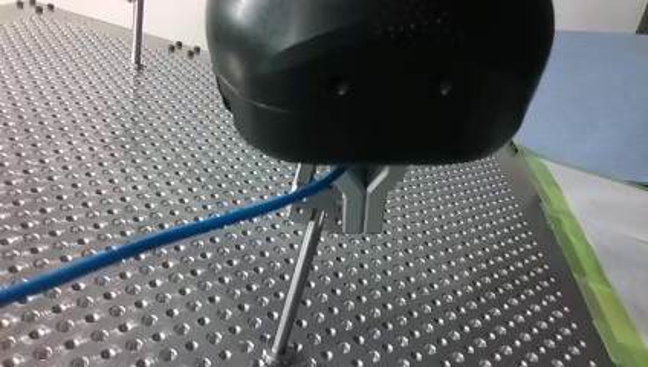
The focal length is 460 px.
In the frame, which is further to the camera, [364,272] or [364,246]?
[364,246]

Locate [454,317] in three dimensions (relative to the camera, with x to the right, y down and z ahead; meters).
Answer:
(0.096, 0.092, 0.358)

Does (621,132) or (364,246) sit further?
(621,132)

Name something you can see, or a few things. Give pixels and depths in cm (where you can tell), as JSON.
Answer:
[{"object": "clip", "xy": [312, 201]}, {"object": "blue cable", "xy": [153, 242]}, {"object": "thin post", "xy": [297, 286], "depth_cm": 25.0}]

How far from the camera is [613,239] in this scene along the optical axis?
560 millimetres

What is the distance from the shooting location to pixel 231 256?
0.35 m

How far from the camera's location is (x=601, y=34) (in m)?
1.06

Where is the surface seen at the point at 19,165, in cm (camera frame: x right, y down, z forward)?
(-25.1, -2.6, 37.6)

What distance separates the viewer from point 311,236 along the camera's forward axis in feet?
0.77

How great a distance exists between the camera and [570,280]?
44.6cm

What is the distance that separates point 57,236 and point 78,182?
70 millimetres

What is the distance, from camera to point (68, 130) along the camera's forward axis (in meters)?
0.44

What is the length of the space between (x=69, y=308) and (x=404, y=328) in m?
0.22

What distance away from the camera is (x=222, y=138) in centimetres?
51.0

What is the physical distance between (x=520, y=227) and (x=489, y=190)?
77mm

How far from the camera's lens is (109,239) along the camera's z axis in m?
0.33

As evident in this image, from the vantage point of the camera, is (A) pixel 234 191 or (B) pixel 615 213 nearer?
(A) pixel 234 191

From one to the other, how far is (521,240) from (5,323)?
44.6 cm
